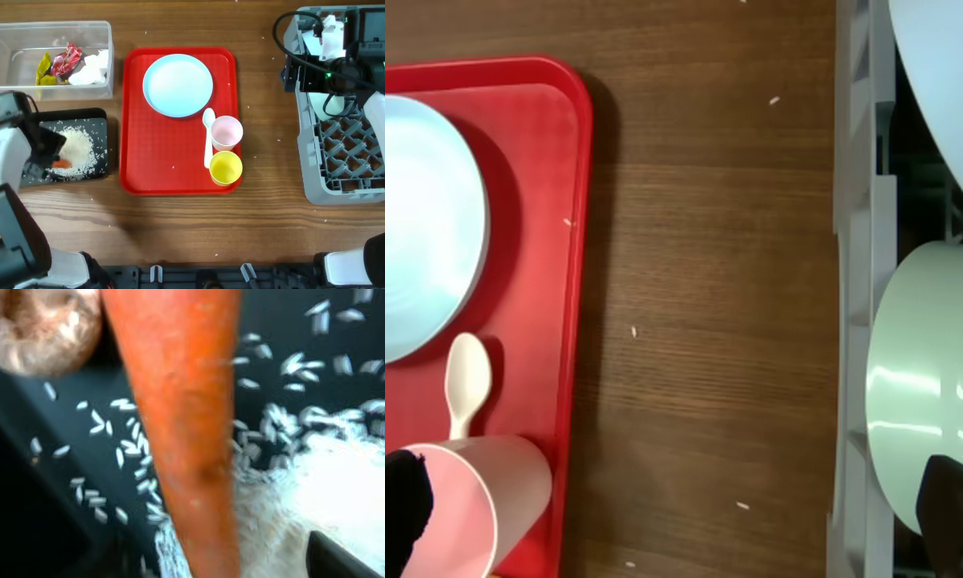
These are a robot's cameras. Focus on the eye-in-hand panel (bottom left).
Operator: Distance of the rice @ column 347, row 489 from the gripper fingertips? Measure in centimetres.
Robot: 6.4
